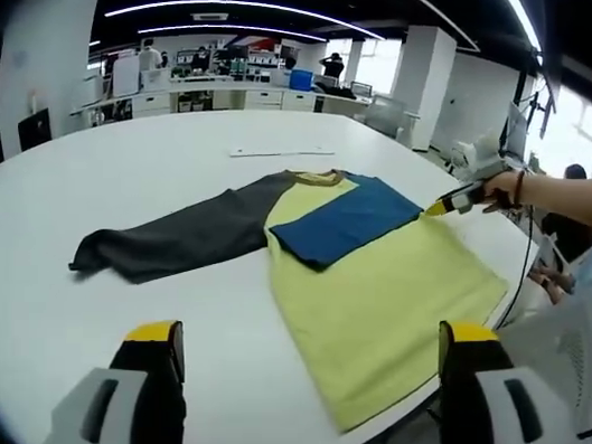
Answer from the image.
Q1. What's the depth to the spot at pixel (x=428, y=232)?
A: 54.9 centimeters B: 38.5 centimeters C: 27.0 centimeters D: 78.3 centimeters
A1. B

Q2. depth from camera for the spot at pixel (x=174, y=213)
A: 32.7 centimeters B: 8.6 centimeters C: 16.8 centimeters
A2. A

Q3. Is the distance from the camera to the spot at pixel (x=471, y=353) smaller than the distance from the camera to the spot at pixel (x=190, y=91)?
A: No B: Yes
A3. B

